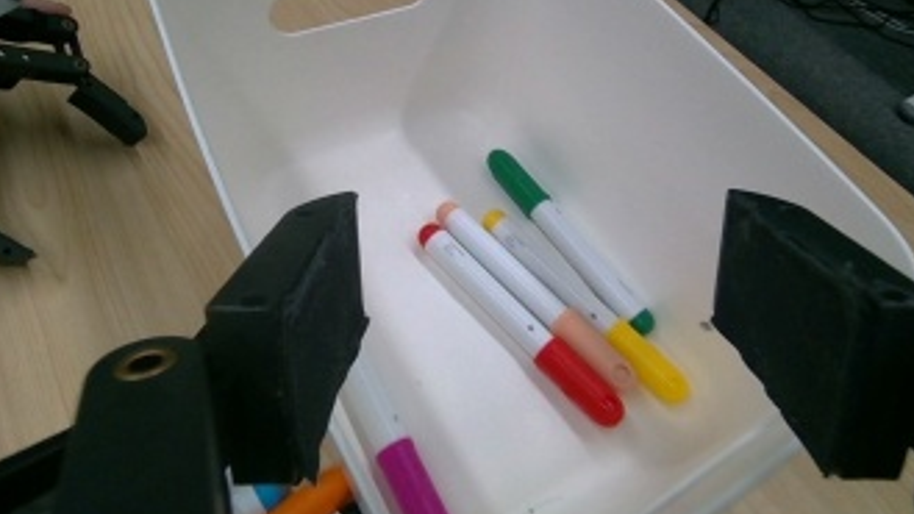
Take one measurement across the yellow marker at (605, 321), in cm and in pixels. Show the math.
Actual size ≈ 13.2 cm
Edge pixels: (494, 212), (684, 399)
Size in the image = √((684 − 494)² + (399 − 212)²) = 267 px
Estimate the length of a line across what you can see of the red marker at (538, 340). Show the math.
Actual size ≈ 13.5 cm
Edge pixels: (423, 226), (618, 420)
Size in the image = √((618 − 423)² + (420 − 226)²) = 275 px
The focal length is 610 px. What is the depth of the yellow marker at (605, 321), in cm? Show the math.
Depth = focal length × actual size / size in the image = 610 × 13.2 / 267 = 30.2 cm
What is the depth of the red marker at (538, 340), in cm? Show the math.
Depth = focal length × actual size / size in the image = 610 × 13.5 / 275 = 29.9 cm
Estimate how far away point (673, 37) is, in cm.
24.8
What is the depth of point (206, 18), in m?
0.257
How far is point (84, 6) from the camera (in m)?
0.407
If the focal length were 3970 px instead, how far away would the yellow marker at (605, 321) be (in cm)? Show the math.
Depth = focal length × actual size / size in the image = 3970 × 13.2 / 267 = 196.3 cm
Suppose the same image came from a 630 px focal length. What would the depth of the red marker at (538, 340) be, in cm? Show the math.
Depth = focal length × actual size / size in the image = 630 × 13.5 / 275 = 30.9 cm
